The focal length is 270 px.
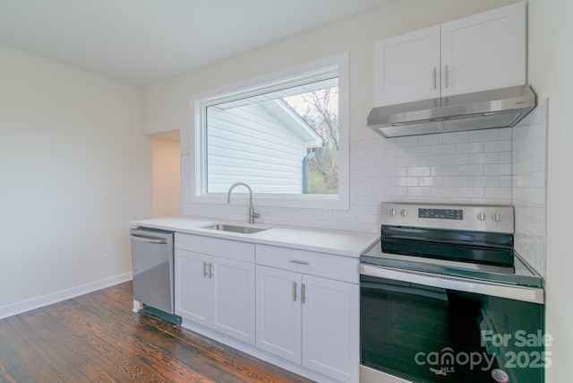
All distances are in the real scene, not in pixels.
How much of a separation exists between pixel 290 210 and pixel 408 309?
1327 millimetres

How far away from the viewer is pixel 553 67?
3.41 feet

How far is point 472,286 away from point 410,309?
1.01 feet

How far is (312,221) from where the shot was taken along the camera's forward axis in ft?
7.72

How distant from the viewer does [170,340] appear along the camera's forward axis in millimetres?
2203

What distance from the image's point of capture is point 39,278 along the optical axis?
2.83m

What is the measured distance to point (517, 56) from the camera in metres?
1.38

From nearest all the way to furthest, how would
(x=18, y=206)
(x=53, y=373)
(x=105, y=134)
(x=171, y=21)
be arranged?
(x=53, y=373) → (x=171, y=21) → (x=18, y=206) → (x=105, y=134)

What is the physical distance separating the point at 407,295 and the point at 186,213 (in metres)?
2.65

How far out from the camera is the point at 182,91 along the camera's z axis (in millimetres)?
3287

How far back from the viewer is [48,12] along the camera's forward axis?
207 centimetres

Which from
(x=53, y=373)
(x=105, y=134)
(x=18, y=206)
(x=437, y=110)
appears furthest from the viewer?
(x=105, y=134)

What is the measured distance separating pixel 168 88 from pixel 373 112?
9.18 feet

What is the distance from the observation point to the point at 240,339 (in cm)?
201

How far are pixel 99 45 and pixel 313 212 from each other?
8.36 ft

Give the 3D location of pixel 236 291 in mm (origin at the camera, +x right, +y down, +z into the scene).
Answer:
(-369, 745, 2018)

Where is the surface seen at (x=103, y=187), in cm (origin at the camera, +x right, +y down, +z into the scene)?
(-226, -4, 335)

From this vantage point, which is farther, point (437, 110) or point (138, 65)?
point (138, 65)

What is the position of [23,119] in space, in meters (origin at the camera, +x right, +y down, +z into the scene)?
(-2.60, -0.71, 2.69)

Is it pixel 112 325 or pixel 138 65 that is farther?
pixel 138 65

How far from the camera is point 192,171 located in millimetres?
3174

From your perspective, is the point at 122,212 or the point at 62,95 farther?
the point at 122,212

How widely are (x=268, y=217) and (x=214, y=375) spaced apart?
4.32 feet
